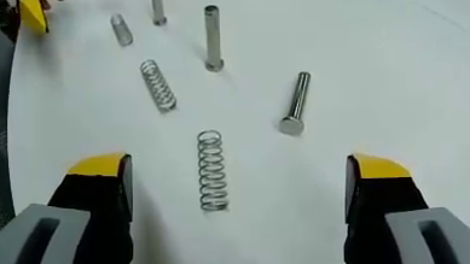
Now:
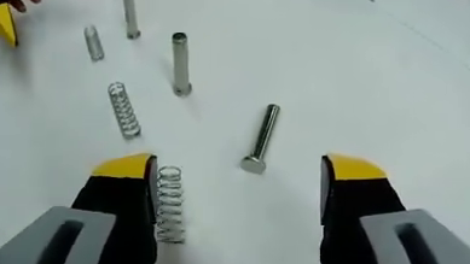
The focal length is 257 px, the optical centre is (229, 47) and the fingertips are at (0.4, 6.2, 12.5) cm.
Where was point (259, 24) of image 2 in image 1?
[280, 7]
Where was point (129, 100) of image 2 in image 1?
[163, 76]
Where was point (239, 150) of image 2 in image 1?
[276, 113]
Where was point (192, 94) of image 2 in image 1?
[225, 69]
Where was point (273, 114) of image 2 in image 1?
[305, 81]
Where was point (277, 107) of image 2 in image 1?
[307, 74]
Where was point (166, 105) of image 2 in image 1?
[199, 79]
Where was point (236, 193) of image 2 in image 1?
[276, 154]
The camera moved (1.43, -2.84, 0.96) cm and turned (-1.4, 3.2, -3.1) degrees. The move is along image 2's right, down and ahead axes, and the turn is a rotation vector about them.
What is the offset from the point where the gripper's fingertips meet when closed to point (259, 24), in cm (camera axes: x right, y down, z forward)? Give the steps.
Same point in image 1: (280, 7)
Lens distortion: small
With the camera's turn undone = (280, 7) rotated by (1.4, -3.2, 3.1) degrees = (268, 3)
Parallax in y = 3 - 24 = -21 px
Pixels from centre = 3 - 47 = -44 px
Depth = (focal length × move down - pixels from centre × move ahead) / parallax = (257 × (-2.84) - (-44) × 0.96) / (-21) = (-729.88 - (-42.24)) / (-21) = -687.64 / (-21) = 32.7 cm
Right of the camera = (x - centre x) × depth / focal length = (259 - 229) × 32.7 / 257 = 3.8 cm
Down from the camera = (y - centre y) × depth / focal length = (24 - 47) × 32.7 / 257 = -2.9 cm
Offset = (right, down, depth) - fingertips = (3.8, -2.9, 32.7) - (0.4, 6.2, 12.5) = (3.4, -9.1, 20.2) cm
If I closed now, would that point be between the fingertips? no
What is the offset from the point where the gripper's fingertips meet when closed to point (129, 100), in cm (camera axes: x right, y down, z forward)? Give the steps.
Same point in image 1: (163, 76)
Lens distortion: too large to triangulate
Estimated depth ≈ 20.9 cm
Right of the camera ≈ -8.7 cm
Down from the camera ≈ 4.7 cm
Offset = (right, down, depth) - fingertips = (-8.7, 4.7, 20.9) - (0.4, 6.2, 12.5) = (-9.1, -1.5, 8.4) cm
If I closed now, would that point be between the fingertips? no
